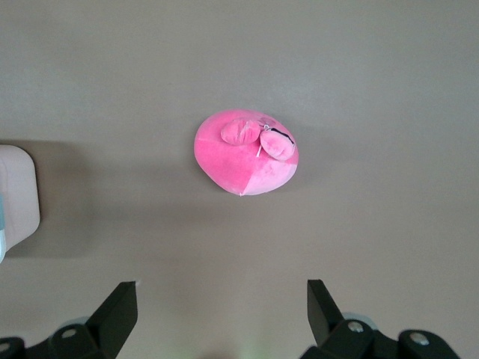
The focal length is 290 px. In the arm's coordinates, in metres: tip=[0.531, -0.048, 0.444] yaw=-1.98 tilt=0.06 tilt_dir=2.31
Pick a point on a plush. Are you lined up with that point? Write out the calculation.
Plush: at (245, 149)
Going straight down, the gripper lands at: (237, 184)
Error right in the image: about 0.013 m
Error up in the image: about 0.057 m
Image right, in the arm's axes = (cos(yaw), sin(yaw)) = (cos(-1.98), sin(-1.98)) = (-0.398, -0.917)
Image up, in the arm's axes = (-sin(yaw), cos(yaw)) = (0.917, -0.398)
Move = error right * image right + error up * image up = 0.013 * (-0.398, -0.917) + 0.057 * (0.917, -0.398) = (0.047, -0.035) m
Target = tip + move = (0.531, -0.048) + (0.047, -0.035) = (0.578, -0.083) m
Distance to move = sqrt(0.047^2 + (-0.035)^2) = 0.059 m
Lined up (within 0.02 m)? 0.059 >= 0.02, so no
